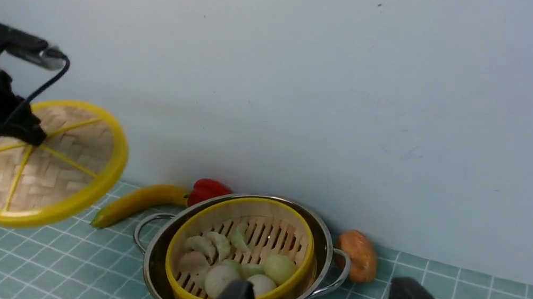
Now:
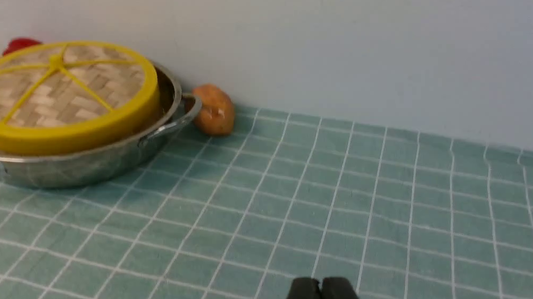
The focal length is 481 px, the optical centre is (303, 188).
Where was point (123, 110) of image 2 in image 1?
[287, 276]
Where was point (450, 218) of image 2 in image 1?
out of view
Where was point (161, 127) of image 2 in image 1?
[316, 290]
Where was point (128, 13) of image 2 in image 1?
[291, 170]
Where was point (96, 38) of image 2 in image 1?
[261, 184]
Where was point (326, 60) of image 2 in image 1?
[467, 223]
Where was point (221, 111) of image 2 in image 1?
[366, 265]
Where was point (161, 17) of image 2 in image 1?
[318, 175]
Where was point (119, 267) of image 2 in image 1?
out of view
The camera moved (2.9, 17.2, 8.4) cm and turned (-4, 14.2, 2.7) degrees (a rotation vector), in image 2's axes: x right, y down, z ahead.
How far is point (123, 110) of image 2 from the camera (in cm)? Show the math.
Same point in image 1: (287, 276)
Lens distortion: small
Corrected for the turn = (287, 276) rotated by (4, -14.2, -2.7) degrees = (169, 248)
Shift in y = 248 − 110 = 138 px
Pixels from centre = 248 − 188 = 60 px
Depth = (focal length × move down − pixels from centre × move ahead) / shift = (481 × 17.2 − 60 × 8.4) / 138 = (8273.2 − 504) / 138 = 7769.2 / 138 = 56.3 cm
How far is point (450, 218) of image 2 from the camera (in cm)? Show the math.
Same point in image 1: out of view, so can't triangulate
Estimated depth ≈ 58.4 cm
